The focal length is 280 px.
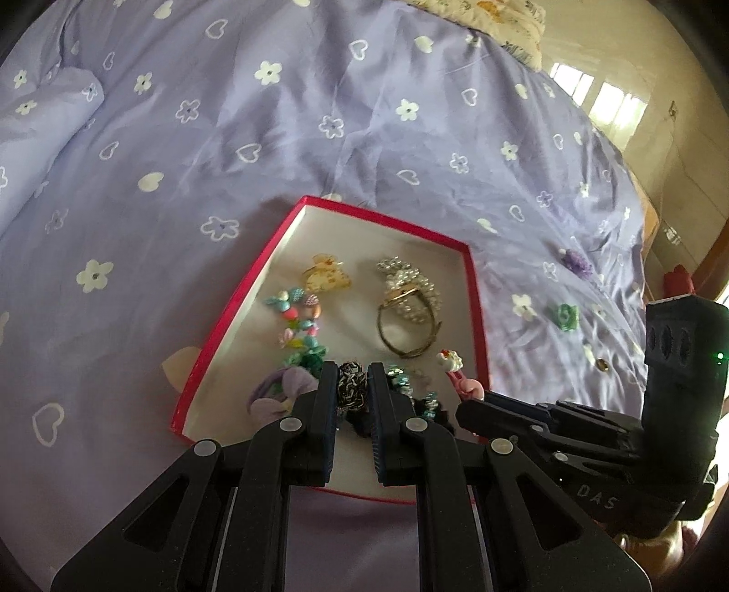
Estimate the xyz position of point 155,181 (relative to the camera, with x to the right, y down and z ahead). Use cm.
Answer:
(-25.0, -15.0, 27.0)

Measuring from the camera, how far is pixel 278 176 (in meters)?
0.338

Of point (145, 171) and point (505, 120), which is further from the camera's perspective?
point (505, 120)

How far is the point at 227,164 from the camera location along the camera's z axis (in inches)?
12.71

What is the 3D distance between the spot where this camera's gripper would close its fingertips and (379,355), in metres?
0.102

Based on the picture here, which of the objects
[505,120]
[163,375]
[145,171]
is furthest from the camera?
[505,120]

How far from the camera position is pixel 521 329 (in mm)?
289

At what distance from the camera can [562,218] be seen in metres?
0.520

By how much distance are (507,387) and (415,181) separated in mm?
317

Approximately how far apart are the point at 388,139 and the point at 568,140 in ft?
1.539

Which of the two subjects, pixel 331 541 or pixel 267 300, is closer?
pixel 331 541

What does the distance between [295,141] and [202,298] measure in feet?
0.909

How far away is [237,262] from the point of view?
247mm

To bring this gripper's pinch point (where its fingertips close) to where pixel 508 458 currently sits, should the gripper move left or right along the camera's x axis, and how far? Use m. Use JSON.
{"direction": "right", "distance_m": 0.043}

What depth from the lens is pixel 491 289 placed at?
320mm

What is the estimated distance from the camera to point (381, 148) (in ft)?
1.360

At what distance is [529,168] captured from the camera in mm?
472

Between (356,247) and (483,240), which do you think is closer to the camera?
(356,247)

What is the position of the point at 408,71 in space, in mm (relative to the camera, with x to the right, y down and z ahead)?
(98, -396, 361)

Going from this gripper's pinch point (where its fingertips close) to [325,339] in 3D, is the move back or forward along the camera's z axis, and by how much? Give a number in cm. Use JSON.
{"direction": "forward", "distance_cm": 9.8}

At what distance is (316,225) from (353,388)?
243mm

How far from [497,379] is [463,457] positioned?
20.5 cm

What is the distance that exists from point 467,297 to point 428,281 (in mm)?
46

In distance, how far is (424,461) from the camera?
0.212 ft

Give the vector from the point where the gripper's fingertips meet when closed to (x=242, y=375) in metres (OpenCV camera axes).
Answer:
(-0.080, 0.021, 0.060)

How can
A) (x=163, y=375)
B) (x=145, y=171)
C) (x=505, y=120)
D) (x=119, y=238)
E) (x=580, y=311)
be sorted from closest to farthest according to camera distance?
(x=163, y=375), (x=119, y=238), (x=145, y=171), (x=580, y=311), (x=505, y=120)

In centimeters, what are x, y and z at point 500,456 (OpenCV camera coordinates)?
(4.1, 4.3, 6.1)
